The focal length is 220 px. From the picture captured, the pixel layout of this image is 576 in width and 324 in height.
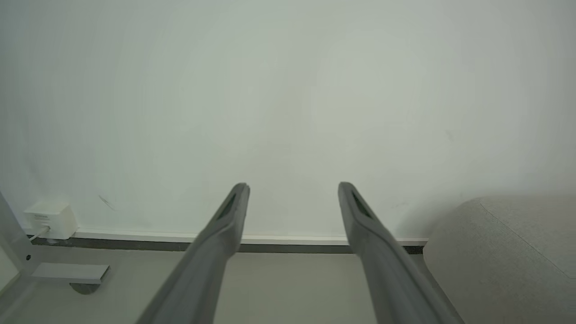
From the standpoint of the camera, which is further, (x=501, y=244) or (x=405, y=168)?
(x=405, y=168)

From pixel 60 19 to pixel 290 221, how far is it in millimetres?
692

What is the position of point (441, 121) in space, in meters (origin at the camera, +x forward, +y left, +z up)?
(0.555, -0.392, 0.125)

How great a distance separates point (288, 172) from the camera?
1.943 feet

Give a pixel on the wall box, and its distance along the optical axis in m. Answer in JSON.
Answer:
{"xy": [49, 219], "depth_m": 0.545}

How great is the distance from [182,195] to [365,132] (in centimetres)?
51.6

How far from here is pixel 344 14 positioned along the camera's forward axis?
1.410ft

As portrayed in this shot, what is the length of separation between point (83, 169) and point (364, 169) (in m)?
0.735

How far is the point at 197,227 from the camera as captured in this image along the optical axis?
0.655 m

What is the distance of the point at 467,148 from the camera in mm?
598

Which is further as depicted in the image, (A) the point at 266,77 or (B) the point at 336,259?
(B) the point at 336,259

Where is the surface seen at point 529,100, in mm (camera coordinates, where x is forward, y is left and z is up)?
(542, -631, 184)

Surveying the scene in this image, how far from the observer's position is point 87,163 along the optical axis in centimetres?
53.3

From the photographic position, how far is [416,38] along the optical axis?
46.0 cm

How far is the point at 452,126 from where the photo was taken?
1.845 feet

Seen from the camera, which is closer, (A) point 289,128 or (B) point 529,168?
(A) point 289,128

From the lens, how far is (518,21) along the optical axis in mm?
452

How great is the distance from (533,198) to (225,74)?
2.502 ft
